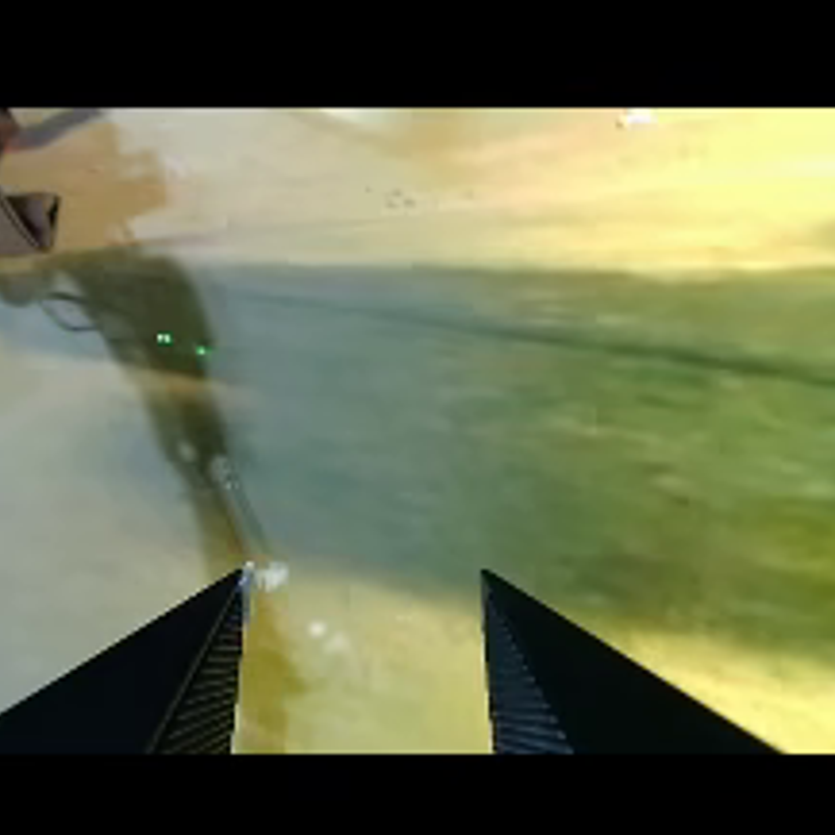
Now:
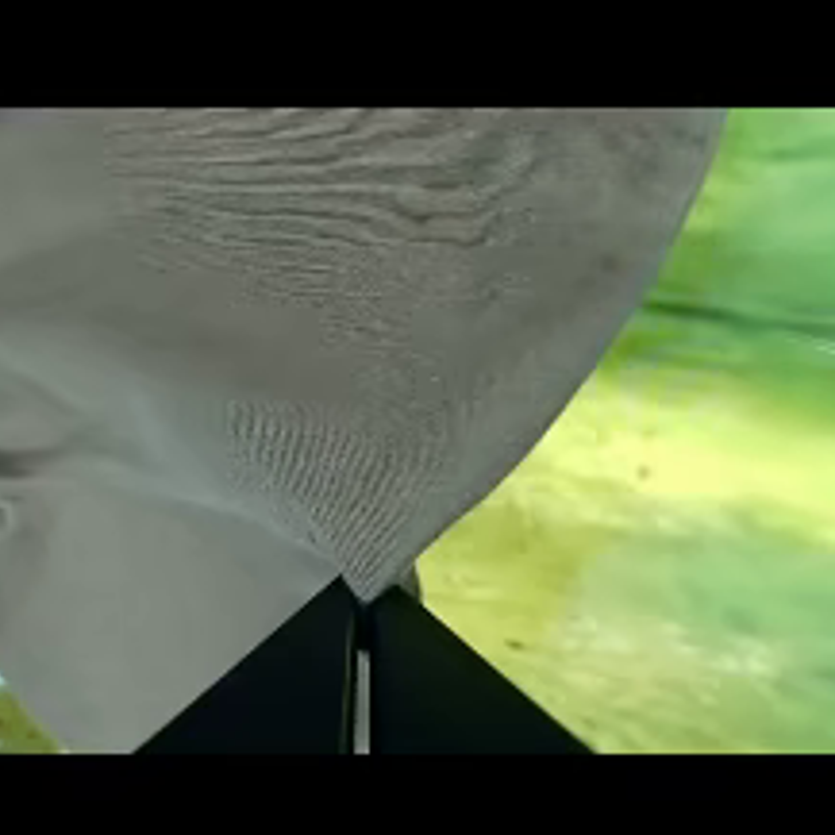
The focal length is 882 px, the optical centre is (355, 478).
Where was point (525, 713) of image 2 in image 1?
on the gripper
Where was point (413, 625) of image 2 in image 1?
on the gripper
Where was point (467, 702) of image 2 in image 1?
on the gripper
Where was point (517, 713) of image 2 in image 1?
on the gripper
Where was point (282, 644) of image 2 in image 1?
on the gripper
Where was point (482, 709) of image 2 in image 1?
on the gripper
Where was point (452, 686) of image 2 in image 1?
on the gripper
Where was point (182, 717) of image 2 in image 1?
on the gripper
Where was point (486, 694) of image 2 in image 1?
on the gripper
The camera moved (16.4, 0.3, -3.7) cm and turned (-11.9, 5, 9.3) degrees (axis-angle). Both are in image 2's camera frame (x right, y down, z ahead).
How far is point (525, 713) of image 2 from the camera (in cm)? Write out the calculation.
In image 1: it moves with the camera, so can't triangulate
Depth by eye ≈ 13.0 cm
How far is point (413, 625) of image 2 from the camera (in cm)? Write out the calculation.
In image 1: it moves with the camera, so can't triangulate
Depth by eye ≈ 16.4 cm
